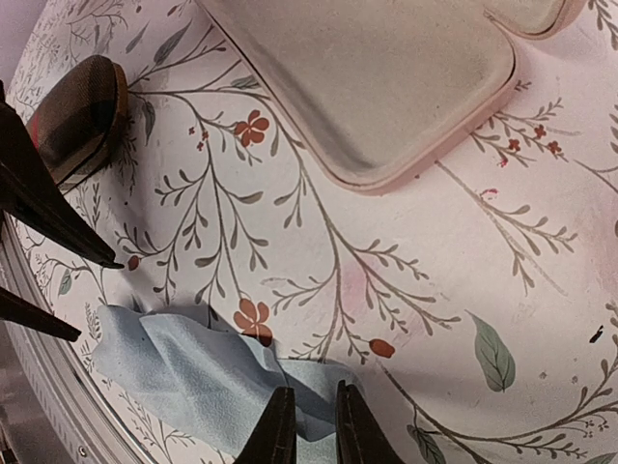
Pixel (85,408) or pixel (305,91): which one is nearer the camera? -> Measured from the camera, the closer of pixel (85,408) and pixel (305,91) is pixel (305,91).
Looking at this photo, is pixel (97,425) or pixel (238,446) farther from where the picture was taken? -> Comparing how far pixel (97,425) and pixel (238,446) are from the camera, the farther is pixel (97,425).
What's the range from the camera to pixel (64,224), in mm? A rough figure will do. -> Pixel (64,224) is at a depth of 108 millimetres.
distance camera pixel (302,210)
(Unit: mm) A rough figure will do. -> The camera sees pixel (302,210) at a depth of 112 millimetres.
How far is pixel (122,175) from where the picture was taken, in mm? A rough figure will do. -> In camera coordinates, pixel (122,175) has a depth of 160 millimetres.
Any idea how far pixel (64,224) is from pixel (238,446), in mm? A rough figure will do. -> A string stretched from pixel (64,224) to pixel (238,446) would measure 113 millimetres.
